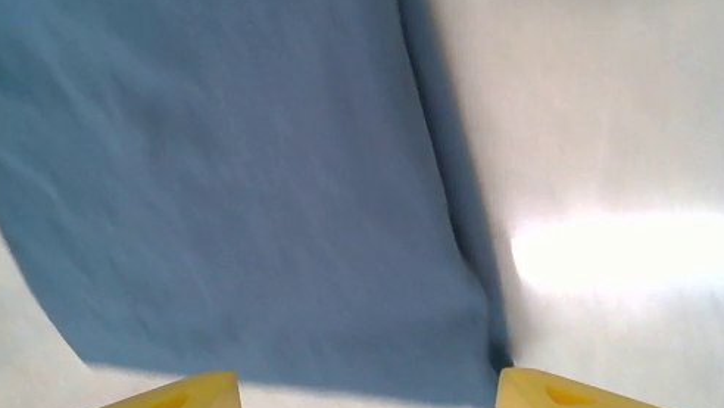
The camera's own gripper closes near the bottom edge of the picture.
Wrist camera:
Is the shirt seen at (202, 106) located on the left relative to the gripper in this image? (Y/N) Y
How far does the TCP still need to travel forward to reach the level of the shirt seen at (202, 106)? Roughly 11.6cm.
